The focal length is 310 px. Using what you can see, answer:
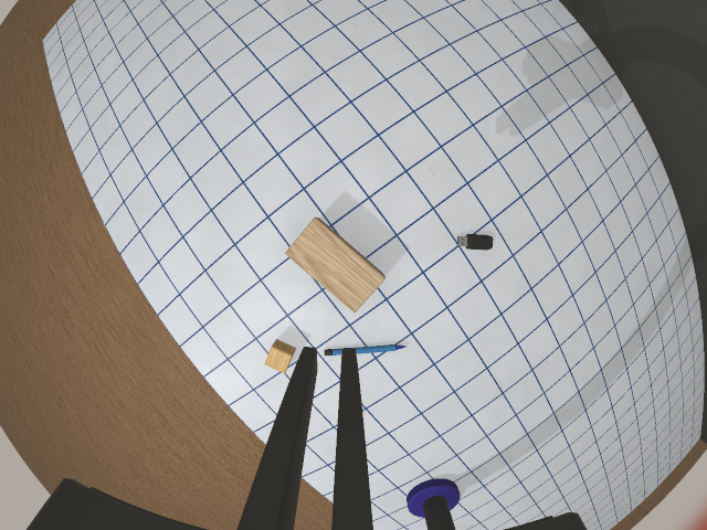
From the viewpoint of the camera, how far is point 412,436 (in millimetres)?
401

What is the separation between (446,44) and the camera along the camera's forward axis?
13.25 inches

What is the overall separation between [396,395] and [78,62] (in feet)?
2.644

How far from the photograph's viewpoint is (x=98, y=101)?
1.136 ft

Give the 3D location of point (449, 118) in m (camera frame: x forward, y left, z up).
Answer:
(0.350, -0.120, 0.184)

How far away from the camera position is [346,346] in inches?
15.17

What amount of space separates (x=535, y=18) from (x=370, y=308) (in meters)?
0.520

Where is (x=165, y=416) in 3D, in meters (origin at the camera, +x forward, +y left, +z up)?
(1.385, 1.056, -0.852)

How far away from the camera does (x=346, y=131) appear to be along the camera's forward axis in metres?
0.354

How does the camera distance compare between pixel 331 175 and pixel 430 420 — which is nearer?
pixel 331 175

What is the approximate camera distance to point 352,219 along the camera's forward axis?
367 mm

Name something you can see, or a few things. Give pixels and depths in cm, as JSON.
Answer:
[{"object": "cube", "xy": [280, 356], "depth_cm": 35.9}, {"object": "pen", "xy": [366, 349], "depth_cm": 37.7}, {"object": "block", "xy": [335, 264], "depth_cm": 33.2}, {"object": "USB stick", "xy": [475, 242], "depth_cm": 35.9}]

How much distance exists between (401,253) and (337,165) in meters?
0.131

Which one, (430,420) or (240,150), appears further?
(430,420)

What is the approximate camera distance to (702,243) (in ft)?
1.059

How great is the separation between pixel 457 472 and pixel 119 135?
0.753 meters

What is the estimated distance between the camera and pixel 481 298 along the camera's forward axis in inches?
14.81

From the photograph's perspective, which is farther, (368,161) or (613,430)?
(613,430)
